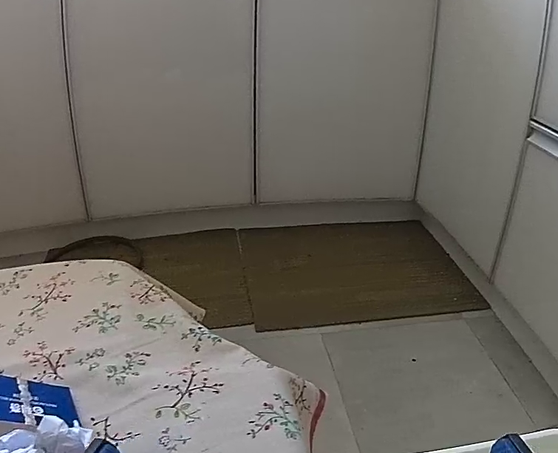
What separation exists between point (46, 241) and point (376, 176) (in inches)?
33.09

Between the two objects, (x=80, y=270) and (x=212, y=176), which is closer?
(x=80, y=270)

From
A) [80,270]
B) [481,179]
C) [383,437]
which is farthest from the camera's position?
[481,179]

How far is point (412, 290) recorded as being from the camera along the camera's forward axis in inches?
36.31

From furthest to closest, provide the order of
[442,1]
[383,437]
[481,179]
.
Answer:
[442,1] → [481,179] → [383,437]

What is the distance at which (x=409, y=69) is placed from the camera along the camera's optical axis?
982 mm

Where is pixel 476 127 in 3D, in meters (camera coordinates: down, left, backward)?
(-0.209, -0.381, -0.830)

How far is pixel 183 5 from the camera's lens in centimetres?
85.3

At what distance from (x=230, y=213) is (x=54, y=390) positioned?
0.81 m

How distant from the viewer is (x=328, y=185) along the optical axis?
3.598 ft

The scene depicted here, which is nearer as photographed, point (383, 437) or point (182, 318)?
point (182, 318)

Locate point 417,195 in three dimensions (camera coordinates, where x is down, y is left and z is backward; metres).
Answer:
(-0.087, -0.349, -1.123)

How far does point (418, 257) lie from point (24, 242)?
983 millimetres

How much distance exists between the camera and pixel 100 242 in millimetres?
1077

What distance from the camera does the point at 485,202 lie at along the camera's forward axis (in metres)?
0.81

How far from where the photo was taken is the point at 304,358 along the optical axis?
0.74 m

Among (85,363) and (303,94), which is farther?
(303,94)

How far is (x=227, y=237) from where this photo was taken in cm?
111.3

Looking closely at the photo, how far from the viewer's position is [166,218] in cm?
108.9

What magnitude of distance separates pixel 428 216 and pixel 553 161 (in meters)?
0.56

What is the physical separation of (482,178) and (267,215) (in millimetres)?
523

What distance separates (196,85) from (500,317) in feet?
2.60

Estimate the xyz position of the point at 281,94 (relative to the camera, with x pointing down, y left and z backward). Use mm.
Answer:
(-293, -4, -975)
